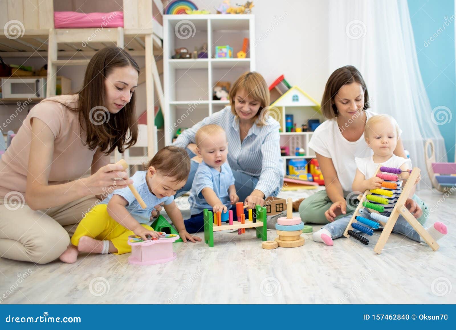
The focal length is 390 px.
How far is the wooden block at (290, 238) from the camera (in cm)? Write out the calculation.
Edge pixels: (278, 238), (300, 238)
True size ≈ 8.1 cm
Size in the image = 300 - 278 = 22 px
Depth = focal length × true size / size in the image = 390 × 8.1 / 22 = 143.6 cm
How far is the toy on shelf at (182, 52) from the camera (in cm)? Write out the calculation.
Edge pixels: (171, 56), (191, 56)
True size ≈ 17.2 cm
Size in the image = 191 - 171 = 20 px
Depth = focal length × true size / size in the image = 390 × 17.2 / 20 = 335.4 cm
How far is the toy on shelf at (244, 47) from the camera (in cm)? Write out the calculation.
Edge pixels: (246, 37), (240, 58)
True size ≈ 19.5 cm
Size in the image = √((246 - 240)² + (58 - 37)²) = 22 px
Depth = focal length × true size / size in the image = 390 × 19.5 / 22 = 345.7 cm
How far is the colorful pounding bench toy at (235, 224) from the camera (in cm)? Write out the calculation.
Edge pixels: (203, 228), (266, 224)
True size ≈ 24.5 cm
Size in the image = √((266 - 203)² + (228 - 224)²) = 63 px
Depth = focal length × true size / size in the image = 390 × 24.5 / 63 = 151.7 cm
